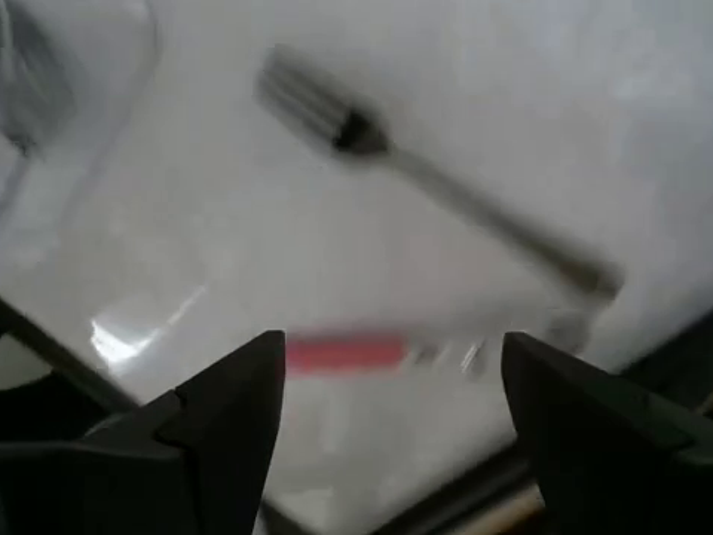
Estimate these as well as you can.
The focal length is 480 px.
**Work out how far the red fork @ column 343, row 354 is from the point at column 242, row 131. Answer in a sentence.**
The actual distance between the red fork @ column 343, row 354 and the point at column 242, row 131 is close to 126 mm.

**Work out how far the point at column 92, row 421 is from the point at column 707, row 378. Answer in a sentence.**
The actual distance between the point at column 92, row 421 and the point at column 707, row 378 is close to 340 mm.

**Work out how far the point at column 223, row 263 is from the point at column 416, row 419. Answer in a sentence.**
The actual distance between the point at column 223, row 263 and the point at column 416, row 419 is close to 138 mm.

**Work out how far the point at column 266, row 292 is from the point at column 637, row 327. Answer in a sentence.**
The actual distance between the point at column 266, row 292 and the point at column 637, row 327 is close to 186 mm.

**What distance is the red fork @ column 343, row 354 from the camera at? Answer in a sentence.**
The camera sees the red fork @ column 343, row 354 at a depth of 263 mm.

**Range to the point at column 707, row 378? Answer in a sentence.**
Judging by eye, the point at column 707, row 378 is 229 mm from the camera.

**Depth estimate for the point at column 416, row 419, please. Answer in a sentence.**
The point at column 416, row 419 is at a depth of 273 mm.

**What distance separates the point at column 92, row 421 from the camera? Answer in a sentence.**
Along the camera's viewing axis, the point at column 92, row 421 is 294 mm out.

